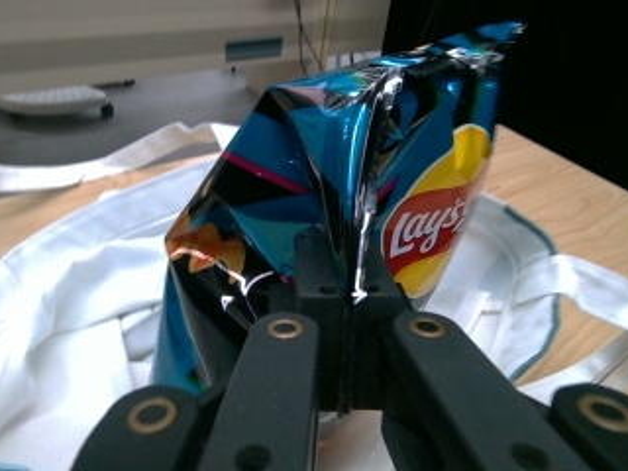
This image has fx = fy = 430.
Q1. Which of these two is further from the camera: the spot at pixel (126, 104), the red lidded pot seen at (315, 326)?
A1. Not in this picture.

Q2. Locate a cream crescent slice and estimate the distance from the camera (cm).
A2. Cream crescent slice not visible.

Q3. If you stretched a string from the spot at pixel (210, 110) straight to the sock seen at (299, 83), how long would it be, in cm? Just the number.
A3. Not found.

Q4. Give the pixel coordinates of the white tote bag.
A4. (55, 295)

